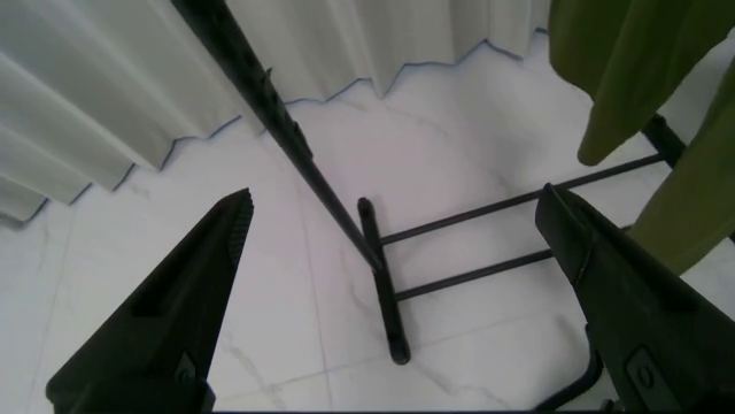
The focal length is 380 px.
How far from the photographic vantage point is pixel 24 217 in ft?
4.112

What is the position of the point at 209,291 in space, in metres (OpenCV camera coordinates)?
(-0.070, 0.037, 0.167)

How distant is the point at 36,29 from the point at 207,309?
1.065m

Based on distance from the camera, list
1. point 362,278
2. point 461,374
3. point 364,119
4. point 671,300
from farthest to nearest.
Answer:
point 364,119
point 362,278
point 461,374
point 671,300

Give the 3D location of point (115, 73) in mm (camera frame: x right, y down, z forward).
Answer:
(-661, -363, 974)

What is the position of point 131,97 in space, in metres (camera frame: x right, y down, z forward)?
(-0.667, -0.322, 1.054)

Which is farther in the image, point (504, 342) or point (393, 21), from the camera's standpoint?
point (393, 21)

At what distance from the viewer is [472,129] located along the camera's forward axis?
100.4cm

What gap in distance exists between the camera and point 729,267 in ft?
2.346

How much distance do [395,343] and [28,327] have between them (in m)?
1.085

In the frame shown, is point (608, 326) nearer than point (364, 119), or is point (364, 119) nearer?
point (608, 326)

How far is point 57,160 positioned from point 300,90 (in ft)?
2.473

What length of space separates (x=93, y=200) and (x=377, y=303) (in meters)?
1.057

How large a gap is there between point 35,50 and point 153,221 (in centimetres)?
51.0

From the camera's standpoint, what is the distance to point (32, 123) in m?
1.002

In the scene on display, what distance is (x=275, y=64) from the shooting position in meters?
1.058

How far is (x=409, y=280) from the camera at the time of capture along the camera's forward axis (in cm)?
85.7

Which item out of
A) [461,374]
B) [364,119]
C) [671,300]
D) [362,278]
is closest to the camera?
[671,300]

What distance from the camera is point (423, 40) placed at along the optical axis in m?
1.085

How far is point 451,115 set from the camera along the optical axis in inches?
41.13

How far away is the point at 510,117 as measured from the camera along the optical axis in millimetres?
989

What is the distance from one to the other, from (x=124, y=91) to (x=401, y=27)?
80.0 cm

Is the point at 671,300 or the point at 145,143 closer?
the point at 671,300
